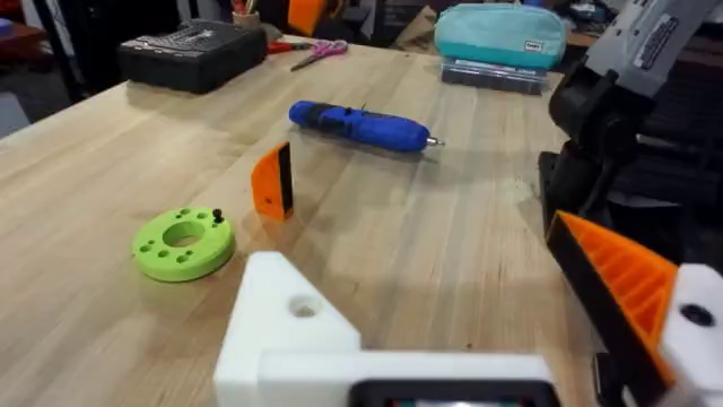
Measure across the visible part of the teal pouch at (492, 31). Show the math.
Physical span ≈ 23.1 cm
Edge pixels: (437, 25), (565, 41)
Span in the image = √((565 − 437)² + (41 − 25)²) = 129 px
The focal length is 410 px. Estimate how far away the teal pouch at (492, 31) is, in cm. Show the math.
Distance = focal length × physical span ÷ span in the image = 410 × 23.1 ÷ 129 = 73.4 cm
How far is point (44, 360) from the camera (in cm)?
30.3
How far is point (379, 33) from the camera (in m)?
1.717
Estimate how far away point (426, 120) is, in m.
0.659
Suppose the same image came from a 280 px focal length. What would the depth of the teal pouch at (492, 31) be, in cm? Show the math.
Distance = focal length × physical span ÷ span in the image = 280 × 23.1 ÷ 129 = 50.1 cm
